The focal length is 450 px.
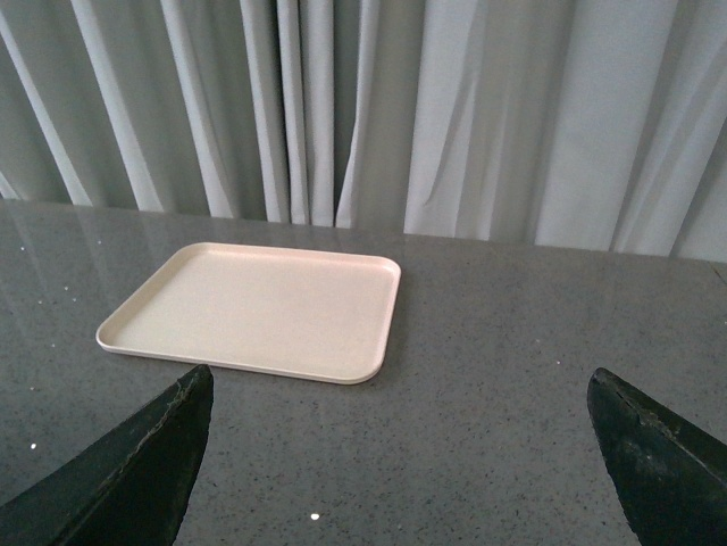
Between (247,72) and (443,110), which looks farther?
(247,72)

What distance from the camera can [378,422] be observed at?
38.8 centimetres

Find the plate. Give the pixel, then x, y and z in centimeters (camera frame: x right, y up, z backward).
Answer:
(260,307), at (-12.1, -3.4, -53.1)

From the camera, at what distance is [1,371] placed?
0.444 meters

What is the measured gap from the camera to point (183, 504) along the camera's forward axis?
8.7cm

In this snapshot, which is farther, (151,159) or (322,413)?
(151,159)

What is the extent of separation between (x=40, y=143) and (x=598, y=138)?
2.901 ft

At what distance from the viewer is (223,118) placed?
66.8cm

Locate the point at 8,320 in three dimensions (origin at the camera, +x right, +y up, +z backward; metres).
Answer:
(-0.408, -0.048, -0.514)

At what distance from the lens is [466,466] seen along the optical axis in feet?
1.151

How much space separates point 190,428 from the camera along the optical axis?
0.086m

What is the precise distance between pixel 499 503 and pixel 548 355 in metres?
0.181

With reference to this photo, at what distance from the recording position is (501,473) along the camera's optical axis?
34.6cm

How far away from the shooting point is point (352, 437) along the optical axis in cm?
37.5

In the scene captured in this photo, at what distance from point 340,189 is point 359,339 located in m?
0.289

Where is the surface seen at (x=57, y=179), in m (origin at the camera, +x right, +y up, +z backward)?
(-0.562, 0.182, -0.822)

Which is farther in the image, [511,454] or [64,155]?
[64,155]

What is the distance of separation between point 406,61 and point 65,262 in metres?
0.538
